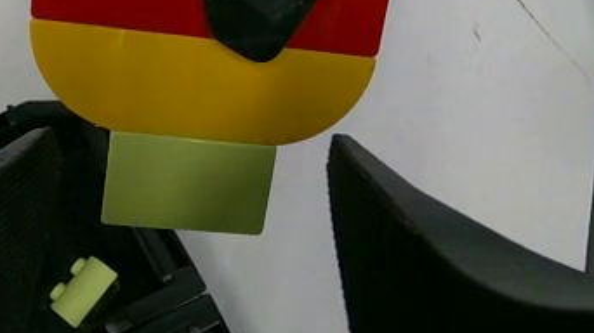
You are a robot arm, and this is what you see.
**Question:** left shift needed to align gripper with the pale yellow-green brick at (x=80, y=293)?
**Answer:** Yes.

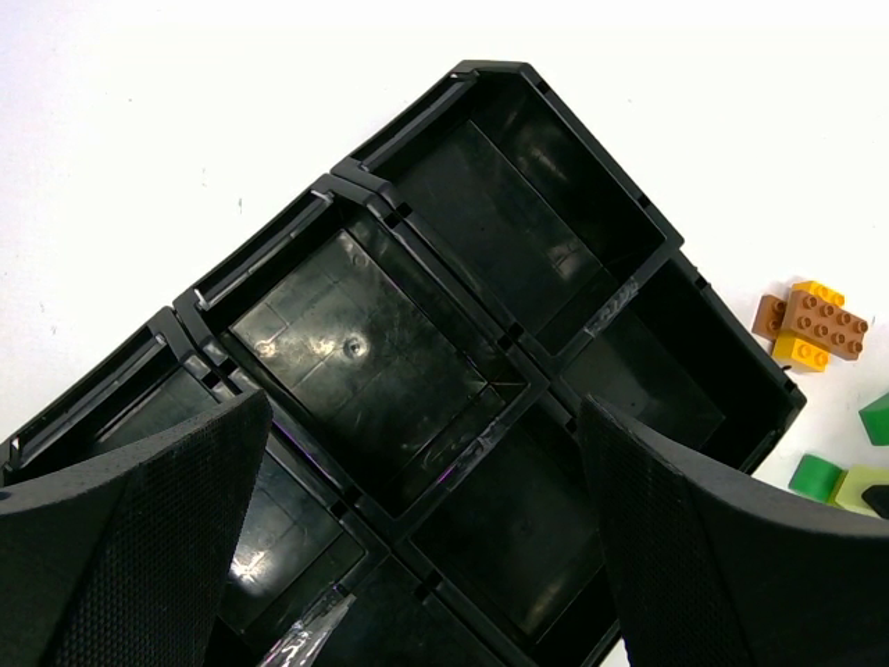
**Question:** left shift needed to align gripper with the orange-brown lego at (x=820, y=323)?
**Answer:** No.

